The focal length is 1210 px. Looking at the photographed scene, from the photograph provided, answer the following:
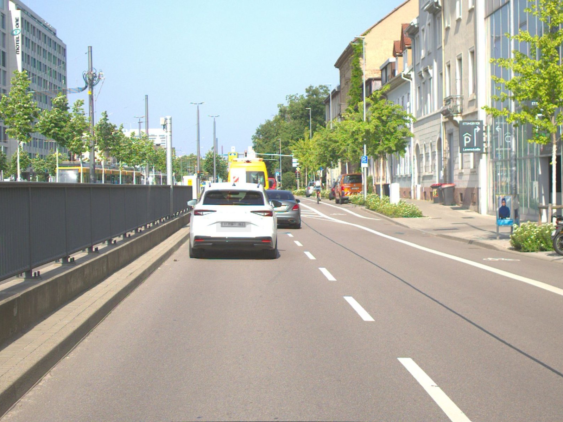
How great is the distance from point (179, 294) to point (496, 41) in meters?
42.5

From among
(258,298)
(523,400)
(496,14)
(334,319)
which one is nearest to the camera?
(523,400)

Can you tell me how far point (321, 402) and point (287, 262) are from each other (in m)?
15.4

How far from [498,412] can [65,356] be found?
3894 mm

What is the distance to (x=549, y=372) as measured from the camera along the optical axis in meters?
10.00

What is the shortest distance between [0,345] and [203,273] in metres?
10.9

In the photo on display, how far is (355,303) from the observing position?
1561 centimetres

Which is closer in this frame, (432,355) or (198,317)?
(432,355)

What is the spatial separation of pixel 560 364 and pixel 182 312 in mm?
5165

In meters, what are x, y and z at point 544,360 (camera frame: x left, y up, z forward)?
(-2.31, -1.31, 10.62)

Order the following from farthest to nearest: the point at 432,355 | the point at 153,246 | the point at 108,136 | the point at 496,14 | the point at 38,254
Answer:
the point at 108,136 → the point at 496,14 → the point at 153,246 → the point at 38,254 → the point at 432,355

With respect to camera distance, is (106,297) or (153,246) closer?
(106,297)

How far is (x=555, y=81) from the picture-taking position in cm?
2928

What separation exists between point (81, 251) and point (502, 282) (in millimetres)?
7370

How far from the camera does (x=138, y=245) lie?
2056 cm

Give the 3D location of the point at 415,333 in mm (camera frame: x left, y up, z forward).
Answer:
(-1380, -1256, 12460)

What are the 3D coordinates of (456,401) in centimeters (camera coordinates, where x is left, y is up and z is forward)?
(-123, -133, 847)

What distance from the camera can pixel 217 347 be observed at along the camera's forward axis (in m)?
11.4

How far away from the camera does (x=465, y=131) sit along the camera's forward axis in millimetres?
63989

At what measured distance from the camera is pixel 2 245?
1063cm

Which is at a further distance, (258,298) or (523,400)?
(258,298)

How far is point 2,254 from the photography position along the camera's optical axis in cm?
1067

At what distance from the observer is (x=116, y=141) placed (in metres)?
78.7
